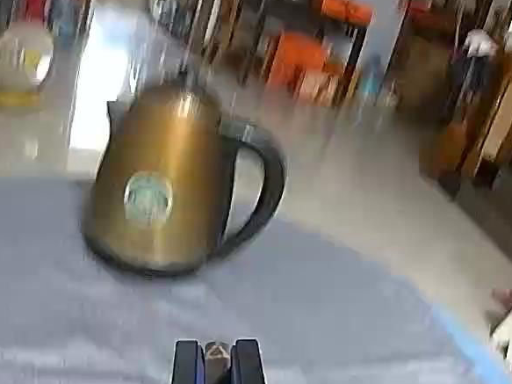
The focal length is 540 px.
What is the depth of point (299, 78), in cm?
414.3
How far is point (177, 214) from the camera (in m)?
0.575
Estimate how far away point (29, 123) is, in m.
2.392
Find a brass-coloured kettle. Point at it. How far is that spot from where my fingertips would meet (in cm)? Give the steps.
Where the fingertips would meet: pixel (206, 358), depth ≈ 13.1 cm
Brass-coloured kettle: pixel (162, 195), depth ≈ 56.4 cm
Forward = object depth − fingertip depth = 56.4 − 13.1 = 43.3 cm
Right of the fingertips ≈ -4.7 cm
Down from the fingertips ≈ -5.8 cm
Distance = √(forward² + right² + down²) = √(43.3² + (-4.7)² + (-5.8)²) = 43.9 cm
